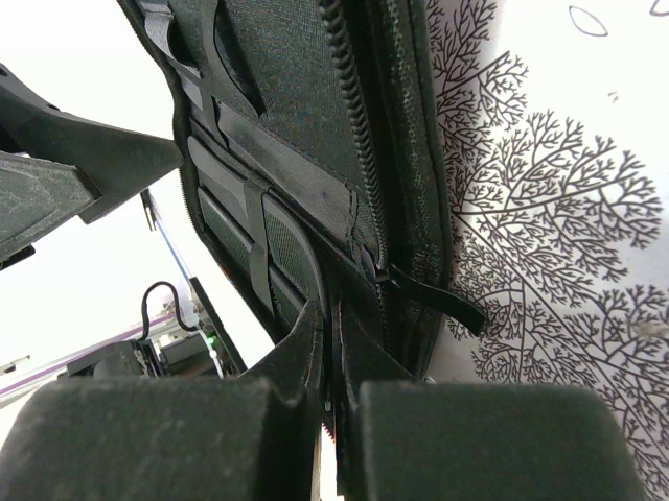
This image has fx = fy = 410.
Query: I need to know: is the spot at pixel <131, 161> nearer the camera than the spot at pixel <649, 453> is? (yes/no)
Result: No
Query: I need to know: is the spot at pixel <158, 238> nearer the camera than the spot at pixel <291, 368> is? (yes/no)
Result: No
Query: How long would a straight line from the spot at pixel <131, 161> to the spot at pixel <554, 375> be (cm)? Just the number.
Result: 22.6
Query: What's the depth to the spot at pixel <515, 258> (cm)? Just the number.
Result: 9.0
